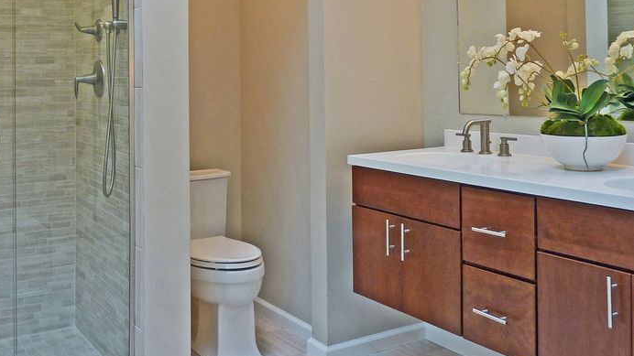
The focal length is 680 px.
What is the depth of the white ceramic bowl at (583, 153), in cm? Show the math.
Edge pixels: (542, 143), (626, 143)
True size ~ 28.2 cm
Apparent size = 626 - 542 = 84 px
Distance = focal length * true size / apparent size = 680 * 28.2 / 84 = 228.3 cm
